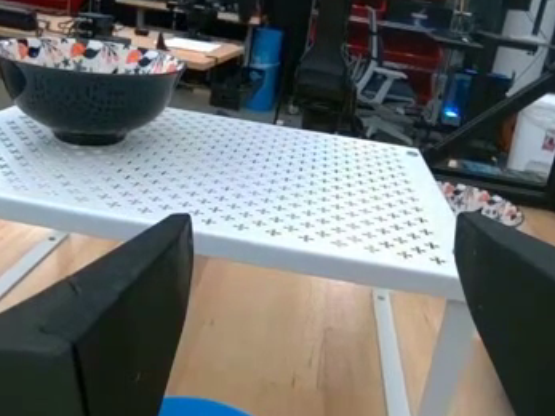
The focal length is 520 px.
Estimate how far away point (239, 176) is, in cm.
31.4
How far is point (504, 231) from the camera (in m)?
0.096
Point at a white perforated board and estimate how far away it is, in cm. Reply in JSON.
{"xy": [319, 204], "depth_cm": 29.1}
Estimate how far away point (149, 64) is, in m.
0.363
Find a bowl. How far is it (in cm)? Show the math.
Pixel: (91, 87)
Edges: (5, 85), (168, 99)
Span in pixels = sqrt((168 - 5)^2 + (99 - 85)^2) = 164 px
Physical span: about 9.5 cm
Distance from the camera = focal length * physical span / span in pixels = 520 * 9.5 / 164 = 30.1 cm
